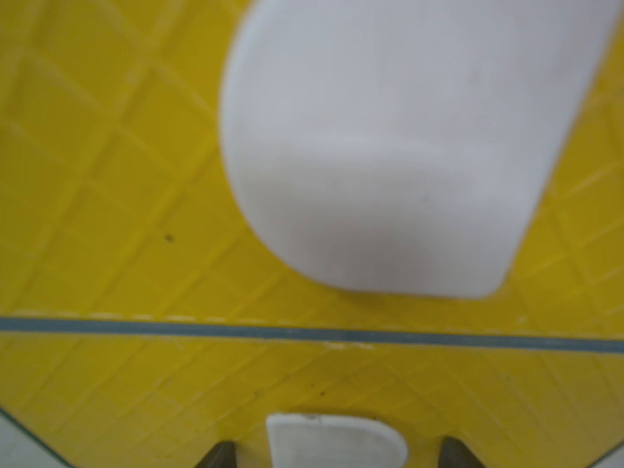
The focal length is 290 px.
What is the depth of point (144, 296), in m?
0.061
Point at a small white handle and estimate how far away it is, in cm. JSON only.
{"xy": [336, 450], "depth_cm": 8.9}
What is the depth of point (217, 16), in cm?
3.9
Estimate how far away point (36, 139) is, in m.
0.046
